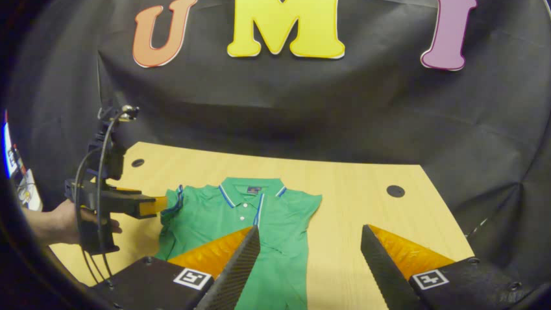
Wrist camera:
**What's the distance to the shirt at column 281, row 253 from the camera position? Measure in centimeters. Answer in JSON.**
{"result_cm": 36}

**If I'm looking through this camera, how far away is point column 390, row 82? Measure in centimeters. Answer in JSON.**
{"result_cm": 46}

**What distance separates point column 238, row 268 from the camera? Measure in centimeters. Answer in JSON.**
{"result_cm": 11}

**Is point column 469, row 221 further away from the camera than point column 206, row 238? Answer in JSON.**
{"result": true}

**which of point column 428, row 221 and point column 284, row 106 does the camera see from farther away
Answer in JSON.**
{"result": "point column 284, row 106"}

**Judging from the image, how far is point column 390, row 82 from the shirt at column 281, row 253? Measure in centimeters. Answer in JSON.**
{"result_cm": 54}

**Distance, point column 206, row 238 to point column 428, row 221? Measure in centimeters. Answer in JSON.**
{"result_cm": 50}

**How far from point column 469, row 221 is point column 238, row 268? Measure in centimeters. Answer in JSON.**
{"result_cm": 84}

